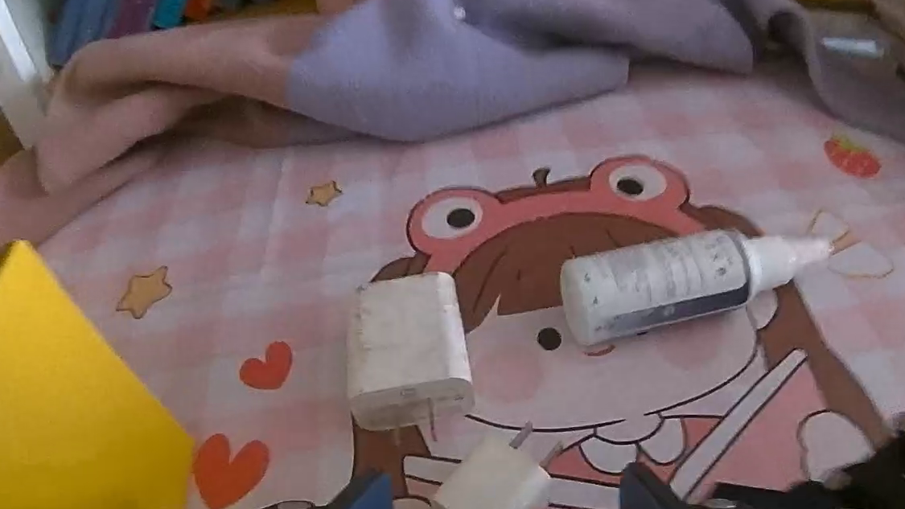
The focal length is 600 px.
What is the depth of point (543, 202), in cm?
28.7
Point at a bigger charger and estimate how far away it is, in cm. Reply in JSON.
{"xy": [409, 349], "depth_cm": 20.7}
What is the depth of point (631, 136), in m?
0.316
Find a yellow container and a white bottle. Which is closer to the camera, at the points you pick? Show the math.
Yellow container: at (34, 421), depth ≈ 12.2 cm
White bottle: at (662, 285), depth ≈ 21.4 cm
Comparison: 12.2 < 21.4
Answer: yellow container
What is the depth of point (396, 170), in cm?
30.9
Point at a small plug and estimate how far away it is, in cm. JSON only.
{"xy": [493, 502], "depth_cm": 17.2}
